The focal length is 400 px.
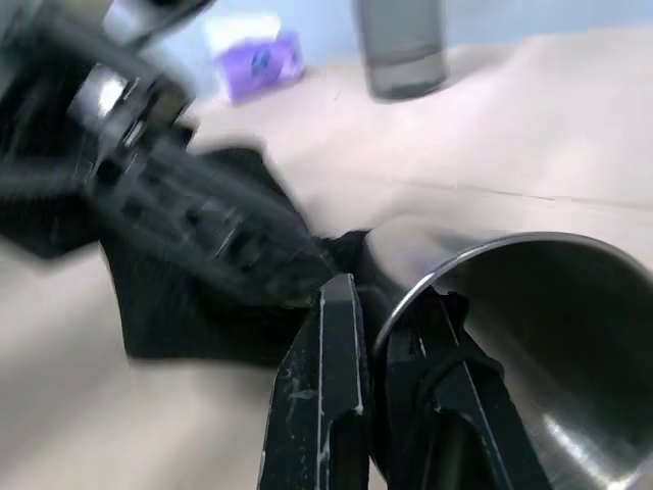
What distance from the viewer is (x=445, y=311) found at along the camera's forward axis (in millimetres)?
71

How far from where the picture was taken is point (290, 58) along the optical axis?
596mm

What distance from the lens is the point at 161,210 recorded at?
0.099 m

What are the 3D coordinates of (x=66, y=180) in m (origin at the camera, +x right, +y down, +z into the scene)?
(-0.067, -0.018, 0.103)

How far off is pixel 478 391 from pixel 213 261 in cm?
6.7

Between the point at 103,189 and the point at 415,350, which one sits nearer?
the point at 415,350

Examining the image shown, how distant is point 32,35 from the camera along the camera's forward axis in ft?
0.331

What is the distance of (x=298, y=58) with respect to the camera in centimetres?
60.0

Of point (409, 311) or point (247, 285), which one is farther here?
point (247, 285)

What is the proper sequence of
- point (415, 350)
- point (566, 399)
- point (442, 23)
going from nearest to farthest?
point (415, 350) < point (566, 399) < point (442, 23)

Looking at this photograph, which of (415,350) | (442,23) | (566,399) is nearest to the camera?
(415,350)

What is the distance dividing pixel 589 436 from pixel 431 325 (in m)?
0.056

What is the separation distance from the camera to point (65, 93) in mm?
105

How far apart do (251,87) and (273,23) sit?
0.413ft

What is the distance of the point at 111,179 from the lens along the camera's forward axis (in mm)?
101

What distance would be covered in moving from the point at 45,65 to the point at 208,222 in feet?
0.202

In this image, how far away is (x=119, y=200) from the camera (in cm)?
10.0

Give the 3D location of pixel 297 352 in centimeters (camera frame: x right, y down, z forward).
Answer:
(-0.4, 1.7, 6.5)

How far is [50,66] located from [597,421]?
161 mm

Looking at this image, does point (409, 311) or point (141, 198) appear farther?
point (141, 198)

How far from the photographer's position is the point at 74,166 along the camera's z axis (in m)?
0.104

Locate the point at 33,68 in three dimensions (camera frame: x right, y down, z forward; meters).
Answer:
(-0.077, -0.048, 0.103)
